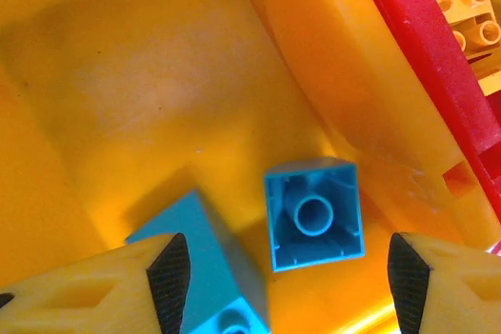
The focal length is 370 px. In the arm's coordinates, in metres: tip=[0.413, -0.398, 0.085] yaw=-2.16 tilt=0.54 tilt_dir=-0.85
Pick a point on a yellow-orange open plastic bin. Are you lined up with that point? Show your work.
Yellow-orange open plastic bin: pixel (116, 106)
Going straight down, the gripper lands at: (270, 218)
Gap right in the picture ~ -0.059 m
Gap up in the picture ~ 0.043 m
Picture right, in the arm's axes = (cos(yaw), sin(yaw)) = (cos(-2.16), sin(-2.16)) = (-0.556, -0.831)
Picture up, in the arm's axes = (-sin(yaw), cos(yaw)) = (0.831, -0.556)
Move = gap right * picture right + gap up * picture up = -0.059 * (-0.556, -0.831) + 0.043 * (0.831, -0.556) = (0.069, 0.025) m
New position = tip + move = (0.413, -0.398) + (0.069, 0.025) = (0.482, -0.373) m
Length of the move = sqrt(0.069**2 + 0.025**2) = 0.073 m
Lined up (within 0.02 m)? 0.073 >= 0.02, so no
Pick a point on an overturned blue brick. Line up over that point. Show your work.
Overturned blue brick: pixel (313, 213)
Going straight down, the gripper lands at: (270, 218)
Gap right in the picture ~ 0.016 m
Gap up in the picture ~ 0.002 m
Picture right, in the arm's axes = (cos(yaw), sin(yaw)) = (cos(-2.16), sin(-2.16)) = (-0.556, -0.831)
Picture up, in the arm's axes = (-sin(yaw), cos(yaw)) = (0.831, -0.556)
Move = gap right * picture right + gap up * picture up = 0.016 * (-0.556, -0.831) + 0.002 * (0.831, -0.556) = (-0.007, -0.014) m
New position = tip + move = (0.413, -0.398) + (-0.007, -0.014) = (0.406, -0.412) m
Length of the move = sqrt((-0.007)**2 + (-0.014)**2) = 0.016 m
Lined up to begin with (within 0.02 m)? 0.016 < 0.02, so yes
